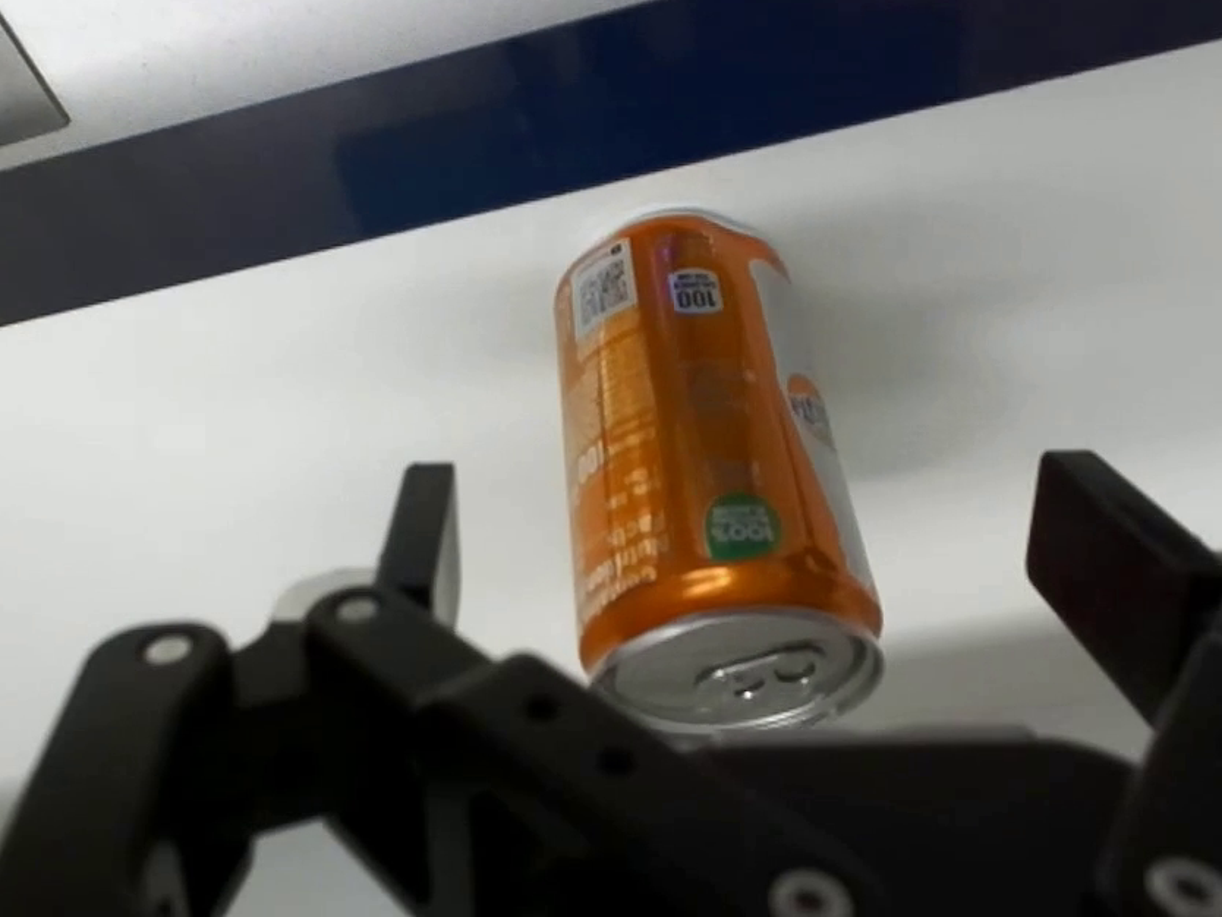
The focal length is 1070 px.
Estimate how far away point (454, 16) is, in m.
0.913
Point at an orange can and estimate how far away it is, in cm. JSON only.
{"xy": [702, 434], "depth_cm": 20.8}
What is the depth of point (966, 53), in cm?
24.0
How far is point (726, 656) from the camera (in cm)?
19.7
